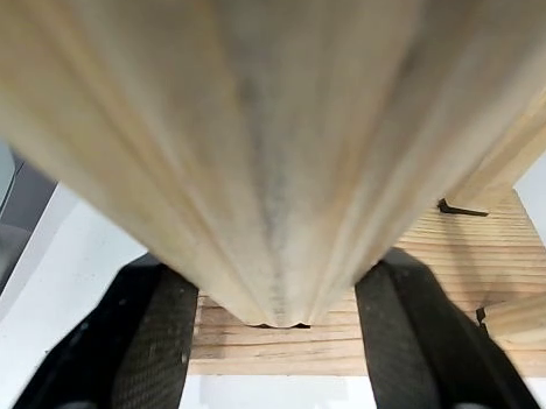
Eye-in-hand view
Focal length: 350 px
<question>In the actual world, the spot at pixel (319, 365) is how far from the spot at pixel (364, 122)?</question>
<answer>16.0 cm</answer>
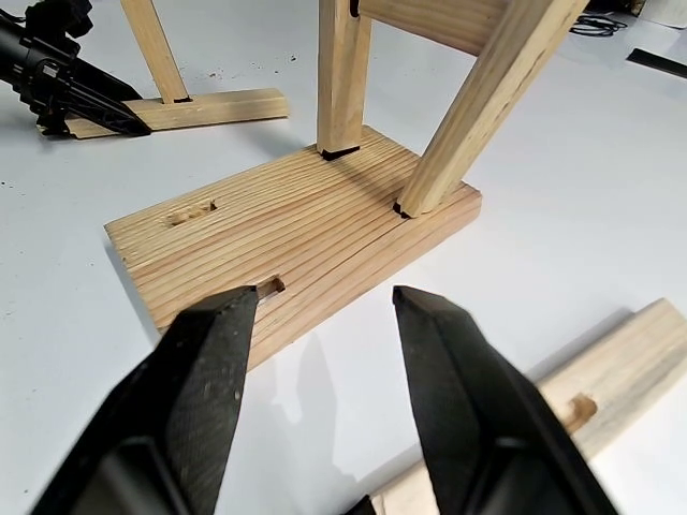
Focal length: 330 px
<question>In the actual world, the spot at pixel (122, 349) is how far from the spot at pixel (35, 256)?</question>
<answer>10.3 cm</answer>
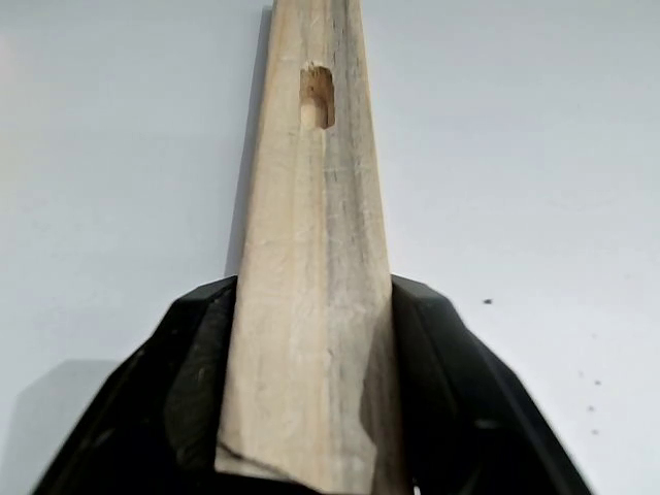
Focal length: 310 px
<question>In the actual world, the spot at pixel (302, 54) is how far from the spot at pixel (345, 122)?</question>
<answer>4.0 cm</answer>
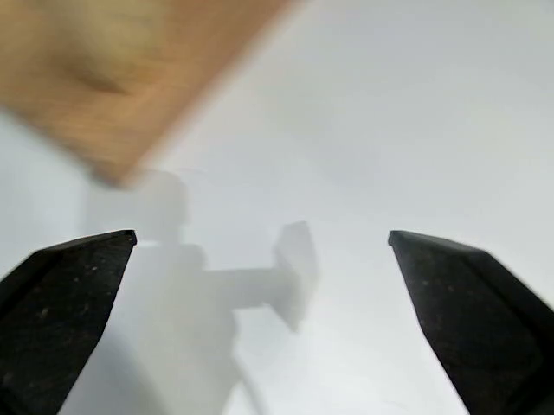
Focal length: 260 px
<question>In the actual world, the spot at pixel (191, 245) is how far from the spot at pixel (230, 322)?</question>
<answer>4.4 cm</answer>
